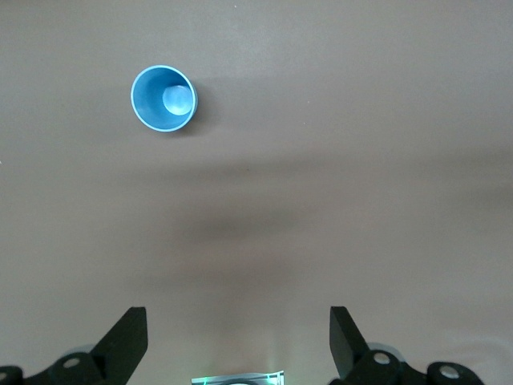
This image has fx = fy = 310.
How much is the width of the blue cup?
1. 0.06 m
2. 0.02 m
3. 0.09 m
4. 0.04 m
3.
